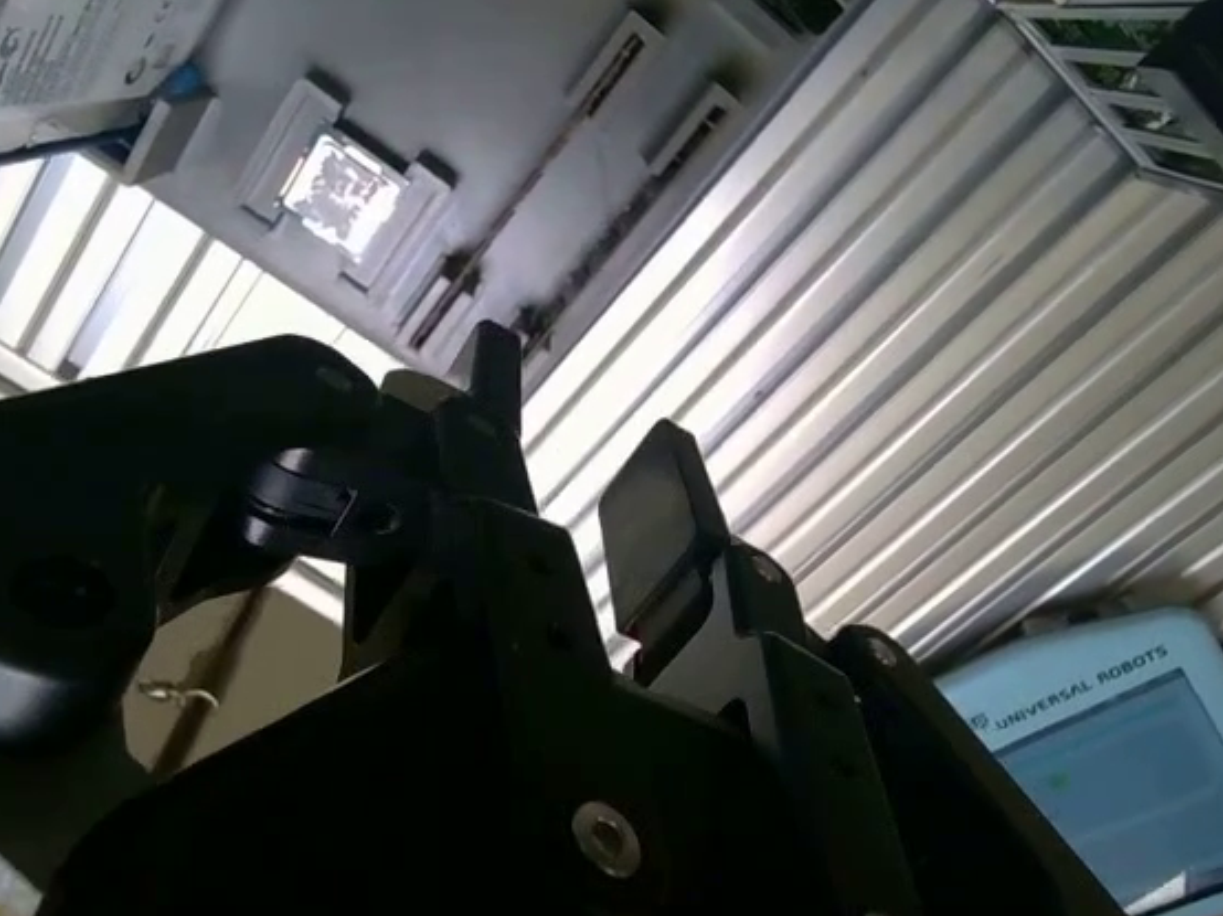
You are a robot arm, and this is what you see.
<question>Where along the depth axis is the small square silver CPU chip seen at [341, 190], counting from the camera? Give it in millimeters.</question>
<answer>314</answer>
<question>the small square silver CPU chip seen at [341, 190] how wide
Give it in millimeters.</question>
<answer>36</answer>
